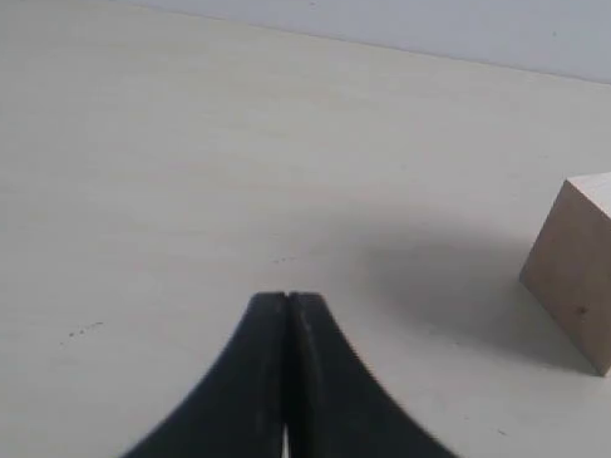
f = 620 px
Is pixel column 489, row 236 nearer the camera than pixel column 579, row 73 is?
yes
distance from camera to pixel column 610, row 418 in mm? Answer in a sentence.
In camera coordinates, pixel column 610, row 418 has a depth of 334 mm.
is the camera less than 1000 mm away from pixel column 591, row 137
yes
Compare pixel column 343, row 73 with pixel column 228, row 257: which one is closer to the camera? Answer in a sentence.
The nearer to the camera, of pixel column 343, row 73 and pixel column 228, row 257, is pixel column 228, row 257.
Length of the straight line joining pixel column 591, row 137 and pixel column 309, row 11 in mm? Answer in a sentence.
In the real scene, pixel column 591, row 137 and pixel column 309, row 11 are separated by 307 mm, point to point.
Distance, pixel column 489, row 236 to pixel column 343, row 73 in mm? Answer in a sentence.
Pixel column 343, row 73 lies at a distance from pixel column 489, row 236 of about 246 mm.
From the camera, how far is pixel column 309, row 11 in mm? Answer in a sentence.
From the viewpoint of this photo, pixel column 309, row 11 is 649 mm away.
